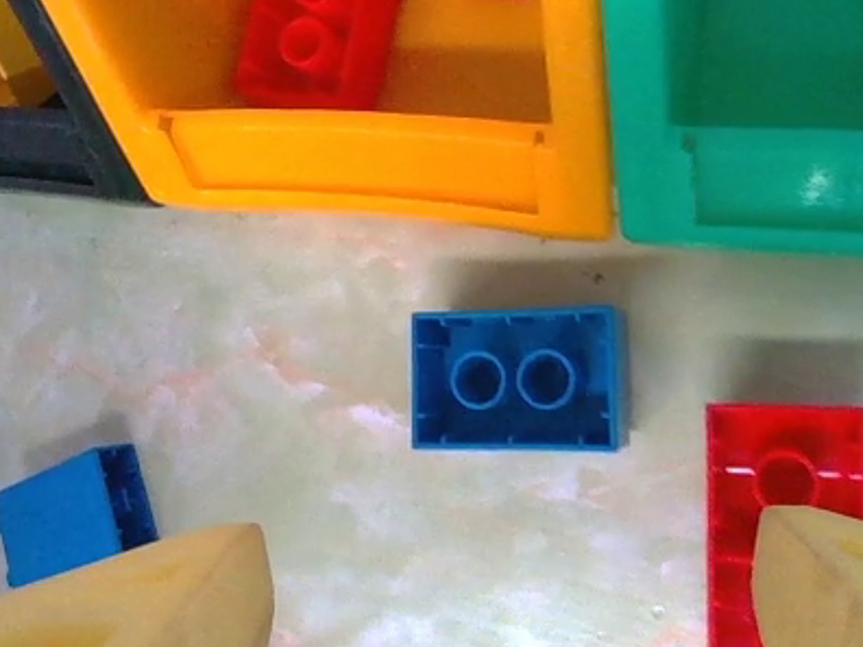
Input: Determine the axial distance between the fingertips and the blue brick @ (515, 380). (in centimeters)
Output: That'd be 9.4 centimeters.
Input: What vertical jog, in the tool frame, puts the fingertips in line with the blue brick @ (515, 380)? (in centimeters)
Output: The gripper should go 4.3 centimeters down.
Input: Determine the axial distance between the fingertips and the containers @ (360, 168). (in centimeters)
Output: That'd be 11.2 centimeters.
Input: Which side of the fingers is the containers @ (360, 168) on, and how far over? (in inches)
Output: Around 1.3 inches left.
